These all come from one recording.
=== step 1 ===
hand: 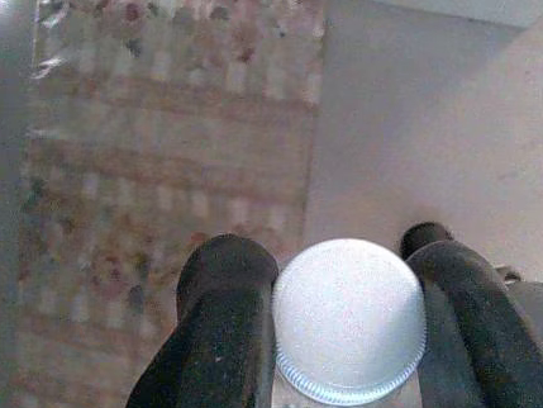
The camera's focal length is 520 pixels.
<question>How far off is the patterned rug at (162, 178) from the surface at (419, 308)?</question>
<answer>634 mm</answer>
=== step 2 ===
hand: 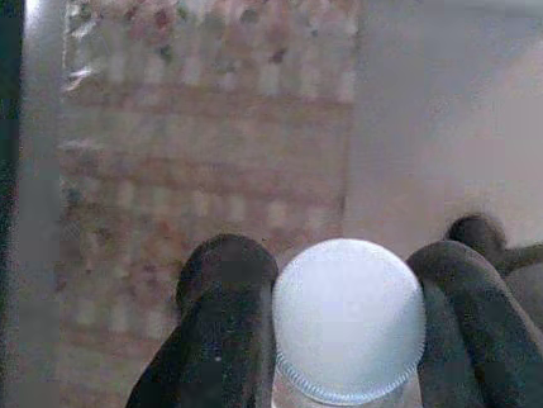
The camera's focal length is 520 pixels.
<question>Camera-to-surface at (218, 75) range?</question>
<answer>671 mm</answer>
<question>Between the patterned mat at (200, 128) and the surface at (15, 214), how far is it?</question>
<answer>299 mm</answer>
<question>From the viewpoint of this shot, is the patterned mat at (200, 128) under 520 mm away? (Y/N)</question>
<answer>N</answer>
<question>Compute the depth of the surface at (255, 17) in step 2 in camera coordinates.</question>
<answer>654 mm</answer>
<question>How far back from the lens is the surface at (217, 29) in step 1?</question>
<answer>666 mm</answer>
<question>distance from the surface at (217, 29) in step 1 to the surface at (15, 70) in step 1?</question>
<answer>284 mm</answer>
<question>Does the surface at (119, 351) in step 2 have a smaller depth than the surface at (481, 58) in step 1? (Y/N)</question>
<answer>N</answer>
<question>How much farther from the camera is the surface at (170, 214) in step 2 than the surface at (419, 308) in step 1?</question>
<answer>613 mm</answer>
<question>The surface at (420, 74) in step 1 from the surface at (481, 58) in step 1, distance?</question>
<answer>72 mm</answer>
